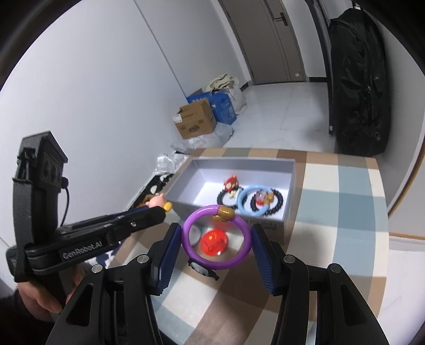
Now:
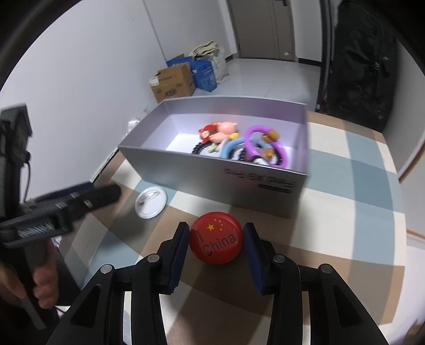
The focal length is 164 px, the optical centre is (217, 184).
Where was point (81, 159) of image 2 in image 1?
[114, 191]
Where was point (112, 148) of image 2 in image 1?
[143, 182]
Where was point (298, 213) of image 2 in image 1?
[290, 240]
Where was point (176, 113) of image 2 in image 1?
[203, 168]
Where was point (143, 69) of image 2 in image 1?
[165, 107]
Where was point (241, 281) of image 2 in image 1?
[249, 285]
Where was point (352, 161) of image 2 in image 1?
[340, 194]
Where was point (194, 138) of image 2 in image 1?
[218, 186]
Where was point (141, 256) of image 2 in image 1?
[183, 272]
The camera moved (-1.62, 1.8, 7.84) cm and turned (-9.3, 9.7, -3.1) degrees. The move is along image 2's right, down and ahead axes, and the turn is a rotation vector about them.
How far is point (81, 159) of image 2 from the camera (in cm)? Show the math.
Match in image 1: (114, 191)
Lens distortion: too large to triangulate
Estimated depth ~ 69.9 cm
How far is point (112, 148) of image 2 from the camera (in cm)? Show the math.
Match in image 1: (143, 182)
Lens distortion: too large to triangulate
Estimated depth ~ 88.8 cm
